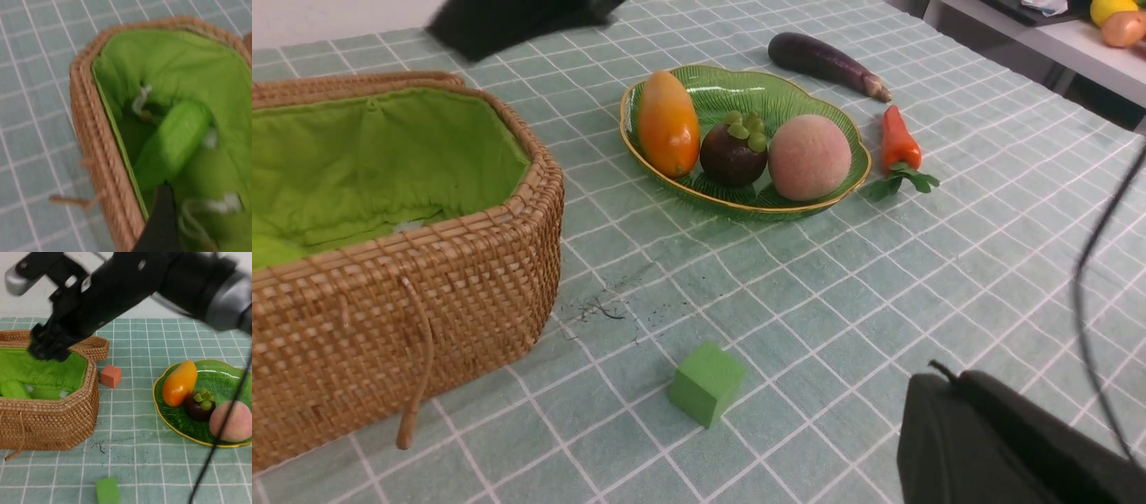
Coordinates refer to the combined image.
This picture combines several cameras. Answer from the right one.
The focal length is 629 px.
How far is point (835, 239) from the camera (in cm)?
62.0
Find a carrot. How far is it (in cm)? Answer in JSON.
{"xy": [898, 140], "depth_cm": 67.7}
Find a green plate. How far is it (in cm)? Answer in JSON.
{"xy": [741, 87], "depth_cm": 73.6}
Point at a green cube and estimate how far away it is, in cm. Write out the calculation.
Location: (708, 382)
Opposite edges: (684, 412), (729, 353)
Size in pixels = sqrt((729 - 684)^2 + (412 - 353)^2) = 74 px
True size: about 5.1 cm
Depth = focal length * true size / size in pixels = 629 * 5.1 / 74 = 43.3 cm
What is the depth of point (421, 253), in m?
0.329
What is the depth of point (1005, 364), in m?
0.532
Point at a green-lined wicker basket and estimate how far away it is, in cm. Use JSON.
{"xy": [392, 308], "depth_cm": 33.3}
